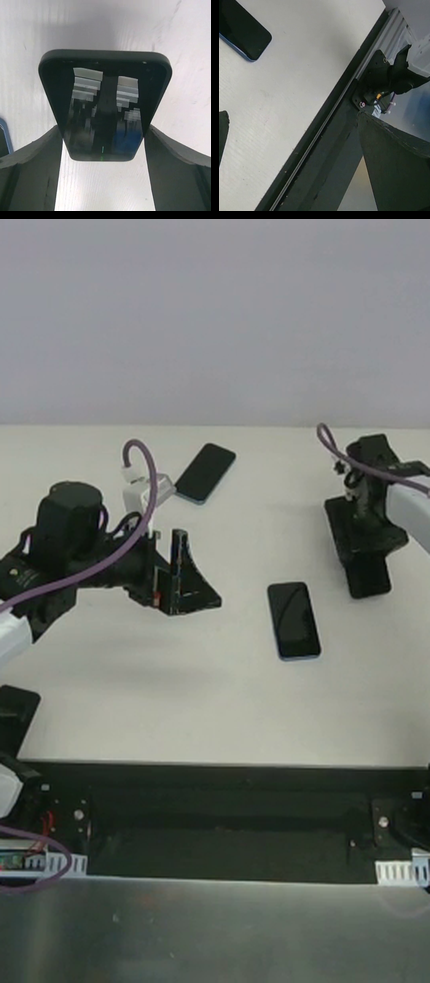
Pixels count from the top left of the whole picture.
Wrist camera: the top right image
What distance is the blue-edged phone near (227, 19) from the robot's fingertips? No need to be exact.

About 28 cm from the blue-edged phone near (227, 19).

